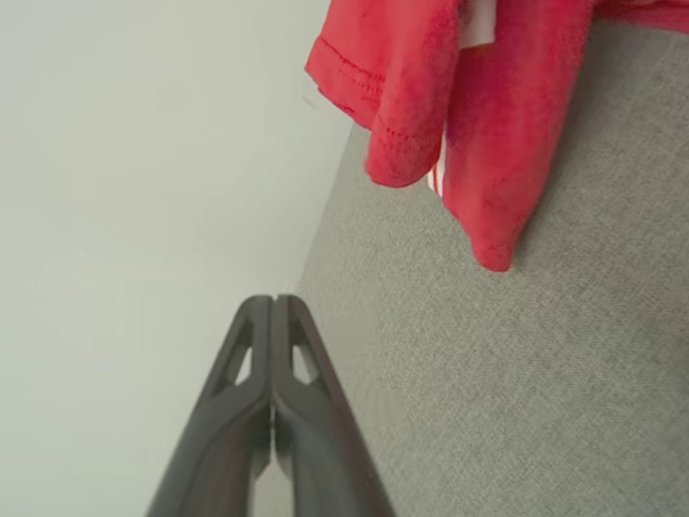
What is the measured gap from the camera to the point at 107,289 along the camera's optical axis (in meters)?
0.640

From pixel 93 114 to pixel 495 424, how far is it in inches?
19.02

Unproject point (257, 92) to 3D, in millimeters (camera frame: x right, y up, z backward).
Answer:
(-85, 163, -545)

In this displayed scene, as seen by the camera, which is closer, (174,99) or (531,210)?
(531,210)

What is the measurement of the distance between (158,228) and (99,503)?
0.510 m

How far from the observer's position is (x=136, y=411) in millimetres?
754

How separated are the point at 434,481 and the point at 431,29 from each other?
6.64 inches

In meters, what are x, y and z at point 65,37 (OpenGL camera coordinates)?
(-0.253, 0.202, -0.483)

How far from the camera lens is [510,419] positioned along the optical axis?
7.69 inches

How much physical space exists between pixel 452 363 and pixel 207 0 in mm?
414

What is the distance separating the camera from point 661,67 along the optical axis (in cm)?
16.0

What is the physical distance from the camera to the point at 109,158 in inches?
21.83

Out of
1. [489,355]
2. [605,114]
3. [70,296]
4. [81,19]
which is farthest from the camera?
[70,296]

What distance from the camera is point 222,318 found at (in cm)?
69.2

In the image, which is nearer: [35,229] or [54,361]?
[35,229]

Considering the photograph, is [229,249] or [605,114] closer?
[605,114]

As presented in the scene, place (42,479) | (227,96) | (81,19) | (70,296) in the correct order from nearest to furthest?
(81,19)
(227,96)
(70,296)
(42,479)

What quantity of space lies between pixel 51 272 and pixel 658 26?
624 mm

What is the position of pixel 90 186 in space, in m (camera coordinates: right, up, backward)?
(-0.266, 0.076, -0.566)

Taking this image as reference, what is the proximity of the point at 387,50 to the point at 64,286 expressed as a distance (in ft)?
1.829

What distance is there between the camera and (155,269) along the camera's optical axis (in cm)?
63.6

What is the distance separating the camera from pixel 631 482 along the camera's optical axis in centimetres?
15.4

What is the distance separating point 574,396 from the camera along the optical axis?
173 mm
